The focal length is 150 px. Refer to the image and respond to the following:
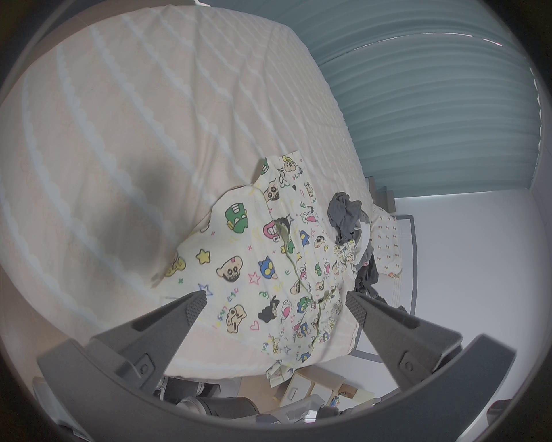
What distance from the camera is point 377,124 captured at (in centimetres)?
100.7

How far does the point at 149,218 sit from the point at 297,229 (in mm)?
295

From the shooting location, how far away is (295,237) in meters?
0.35

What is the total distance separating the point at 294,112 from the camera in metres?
0.40

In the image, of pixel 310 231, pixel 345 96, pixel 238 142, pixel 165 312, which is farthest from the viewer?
pixel 345 96

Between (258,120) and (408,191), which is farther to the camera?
(408,191)

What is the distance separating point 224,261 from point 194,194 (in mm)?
108

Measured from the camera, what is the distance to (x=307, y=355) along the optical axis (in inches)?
13.01

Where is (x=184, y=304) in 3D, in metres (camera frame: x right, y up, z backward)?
(-0.047, -0.044, -0.064)

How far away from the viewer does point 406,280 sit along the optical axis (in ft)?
3.31

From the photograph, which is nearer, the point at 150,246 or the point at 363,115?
the point at 150,246

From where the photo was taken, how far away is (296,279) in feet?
1.16

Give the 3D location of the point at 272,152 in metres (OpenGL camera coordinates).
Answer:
(-0.007, 0.152, -0.313)

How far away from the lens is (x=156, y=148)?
14.9cm

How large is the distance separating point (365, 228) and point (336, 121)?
638 millimetres

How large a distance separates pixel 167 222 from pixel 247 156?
178 millimetres

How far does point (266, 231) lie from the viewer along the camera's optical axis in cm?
27.3

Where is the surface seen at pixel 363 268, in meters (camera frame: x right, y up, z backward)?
(0.535, -0.294, -0.805)

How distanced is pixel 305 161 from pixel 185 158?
0.34 metres

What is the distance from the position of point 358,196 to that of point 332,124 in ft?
1.62

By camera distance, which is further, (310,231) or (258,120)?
(310,231)

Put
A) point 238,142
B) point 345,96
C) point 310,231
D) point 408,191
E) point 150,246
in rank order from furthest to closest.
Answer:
point 408,191 → point 345,96 → point 310,231 → point 238,142 → point 150,246

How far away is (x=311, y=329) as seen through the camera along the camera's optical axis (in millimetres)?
386
